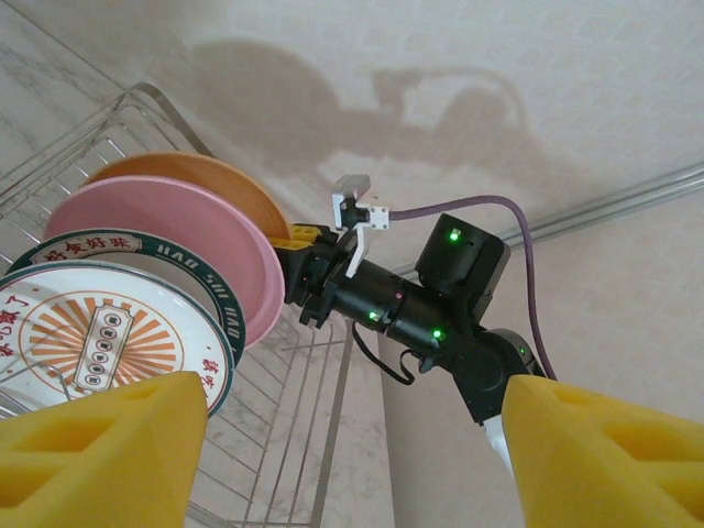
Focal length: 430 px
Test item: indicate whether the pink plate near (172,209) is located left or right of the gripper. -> Left.
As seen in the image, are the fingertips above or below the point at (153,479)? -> Above.
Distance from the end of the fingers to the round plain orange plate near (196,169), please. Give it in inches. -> Roughly 11.8 inches.
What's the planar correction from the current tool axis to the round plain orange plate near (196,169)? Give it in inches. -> Left by 5.1 inches, down by 1.3 inches.
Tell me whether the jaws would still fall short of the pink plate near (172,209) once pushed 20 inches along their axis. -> No.
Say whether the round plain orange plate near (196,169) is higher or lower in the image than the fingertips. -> Higher.
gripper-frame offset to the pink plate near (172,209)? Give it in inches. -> Left by 5.6 inches, down by 2.2 inches, forward by 9.3 inches.
